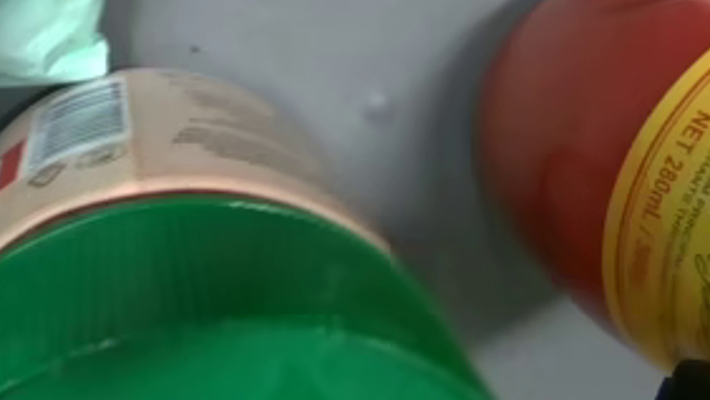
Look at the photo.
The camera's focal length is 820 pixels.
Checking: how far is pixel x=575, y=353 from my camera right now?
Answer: 184 millimetres, roughly.
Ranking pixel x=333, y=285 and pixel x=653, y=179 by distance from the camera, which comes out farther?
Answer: The more distant is pixel x=653, y=179.
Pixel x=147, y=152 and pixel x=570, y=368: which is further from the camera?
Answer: I think pixel x=570, y=368.
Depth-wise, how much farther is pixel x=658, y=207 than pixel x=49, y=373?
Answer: Close to 48 millimetres.
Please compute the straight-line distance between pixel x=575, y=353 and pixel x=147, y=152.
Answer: Best guess: 121 millimetres.
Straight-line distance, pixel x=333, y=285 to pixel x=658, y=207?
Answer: The distance is about 53 millimetres.
